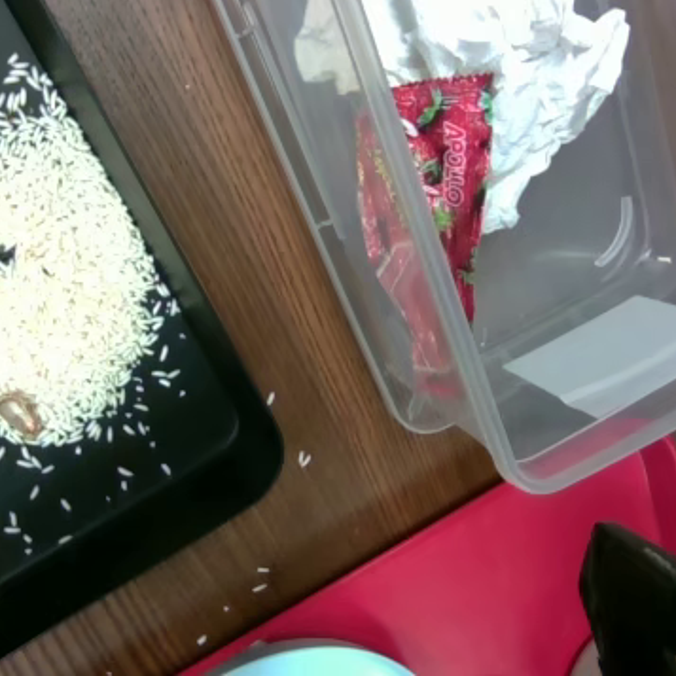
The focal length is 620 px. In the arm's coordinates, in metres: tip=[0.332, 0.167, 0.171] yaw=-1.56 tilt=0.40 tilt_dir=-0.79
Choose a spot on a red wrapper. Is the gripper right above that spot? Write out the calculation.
Red wrapper: pixel (442, 105)
Spot straight below the gripper: (165, 340)
Gap right in the picture ≈ 0.111 m
Gap up in the picture ≈ 0.099 m
Picture right, in the arm's axes = (cos(yaw), sin(yaw)) = (cos(-1.56), sin(-1.56)) = (0.011, -1.000)
Picture up, in the arm's axes = (-sin(yaw), cos(yaw)) = (1.000, 0.011)
Move = gap right × picture right + gap up × picture up = 0.111 × (0.011, -1.000) + 0.099 × (1.000, 0.011) = (0.100, -0.110) m
New position = tip + move = (0.332, 0.167) + (0.100, -0.110) = (0.432, 0.057) m
Distance to move = √(0.100² + (-0.110)²) = 0.149 m
Lined up (within 0.02 m)? 0.149 ≥ 0.02, so no
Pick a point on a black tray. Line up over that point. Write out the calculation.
Black tray: pixel (133, 523)
Spot straight below the gripper: (165, 340)
Gap right in the picture ≈ -0.017 m
Gap up in the picture ≈ -0.083 m
Picture right, in the arm's axes = (cos(yaw), sin(yaw)) = (cos(-1.56), sin(-1.56)) = (0.011, -1.000)
Picture up, in the arm's axes = (-sin(yaw), cos(yaw)) = (1.000, 0.011)
Move = gap right × picture right + gap up × picture up = -0.017 × (0.011, -1.000) + (-0.083) × (1.000, 0.011) = (-0.083, 0.016) m
New position = tip + move = (0.332, 0.167) + (-0.083, 0.016) = (0.249, 0.183) m
Distance to move = √((-0.083)² + 0.016²) = 0.085 m
Already lined up (within 0.02 m)? 0.085 ≥ 0.02, so no
